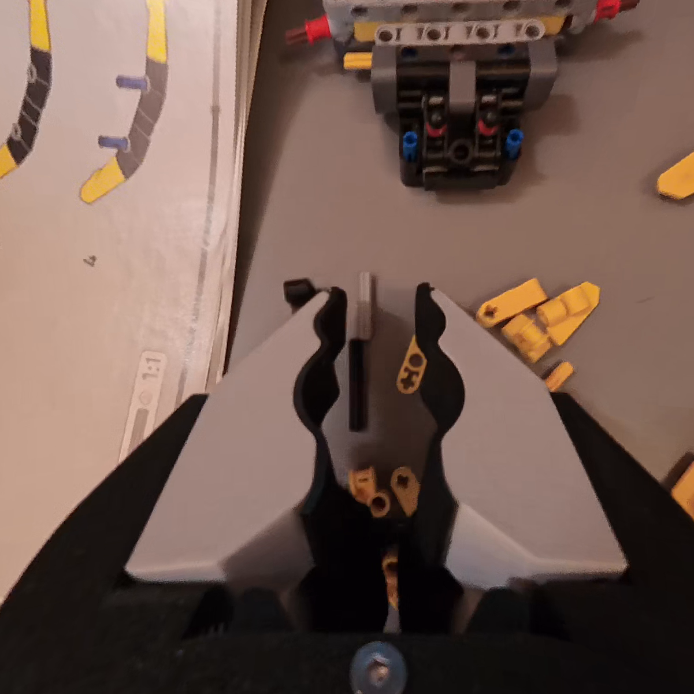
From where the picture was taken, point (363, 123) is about 17.2 centimeters away.
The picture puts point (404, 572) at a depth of 14.7 centimeters.
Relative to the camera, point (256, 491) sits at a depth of 7.6 centimeters.
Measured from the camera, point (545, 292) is 15.5 centimeters away.
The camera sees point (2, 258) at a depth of 18.2 centimeters.
